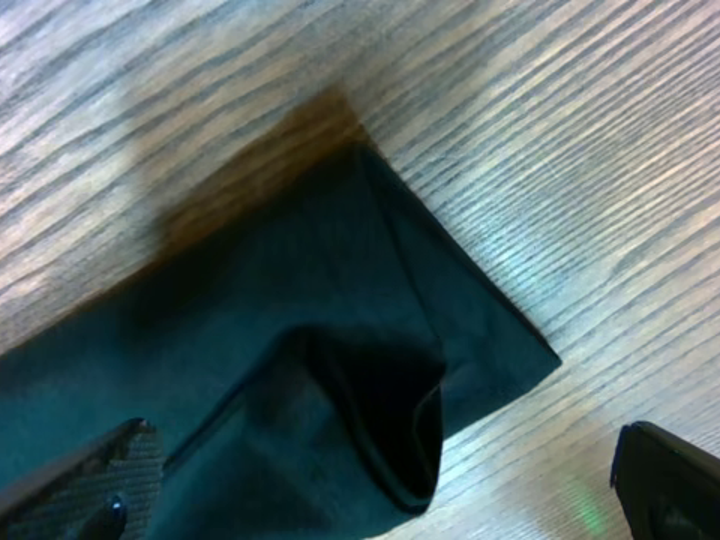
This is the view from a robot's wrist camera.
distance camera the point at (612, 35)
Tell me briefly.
Close to 13.4 cm.
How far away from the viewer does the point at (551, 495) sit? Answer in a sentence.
I'd say 23.1 cm.
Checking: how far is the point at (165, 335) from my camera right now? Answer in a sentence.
That's 16.1 cm.
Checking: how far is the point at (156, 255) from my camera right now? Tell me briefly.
15.4 cm from the camera.
